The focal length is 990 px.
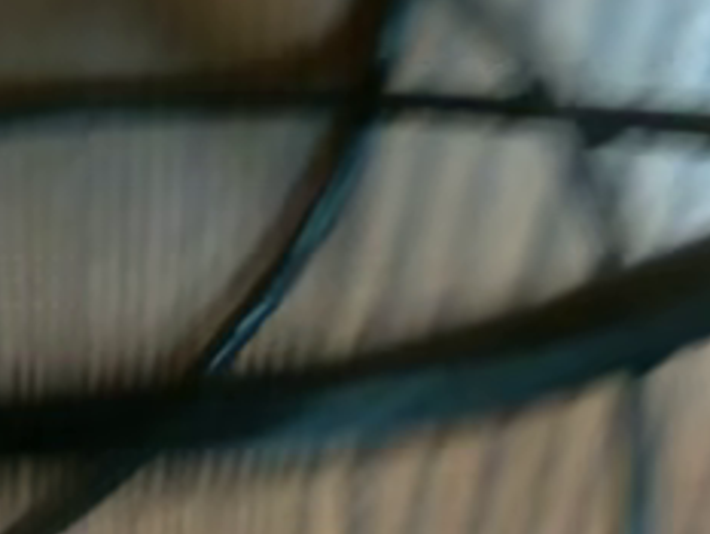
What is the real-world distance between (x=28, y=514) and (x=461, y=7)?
11.3cm

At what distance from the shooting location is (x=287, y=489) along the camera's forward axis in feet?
0.57

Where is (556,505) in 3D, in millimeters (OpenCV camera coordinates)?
(36, 43, 184)

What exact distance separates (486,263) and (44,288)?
2.64 inches

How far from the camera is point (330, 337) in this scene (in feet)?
0.52

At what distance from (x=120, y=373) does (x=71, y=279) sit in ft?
0.06

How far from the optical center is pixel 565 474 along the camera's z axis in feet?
0.59

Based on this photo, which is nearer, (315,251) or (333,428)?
(315,251)

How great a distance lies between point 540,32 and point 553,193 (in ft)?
0.08

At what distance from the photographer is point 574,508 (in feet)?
0.61

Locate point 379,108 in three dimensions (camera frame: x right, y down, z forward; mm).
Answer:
(3, -22, 137)

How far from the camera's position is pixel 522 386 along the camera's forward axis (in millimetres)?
168

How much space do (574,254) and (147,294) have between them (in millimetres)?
65

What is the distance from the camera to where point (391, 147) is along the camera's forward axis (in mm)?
140

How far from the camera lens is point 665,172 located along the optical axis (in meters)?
0.15

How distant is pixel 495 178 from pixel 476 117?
0.41 inches

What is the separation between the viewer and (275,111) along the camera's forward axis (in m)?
0.14

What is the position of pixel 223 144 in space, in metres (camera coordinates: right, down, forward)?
(-0.019, -0.017, 0.137)

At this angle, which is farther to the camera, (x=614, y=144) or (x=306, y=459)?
(x=306, y=459)

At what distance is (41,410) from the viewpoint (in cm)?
16.0
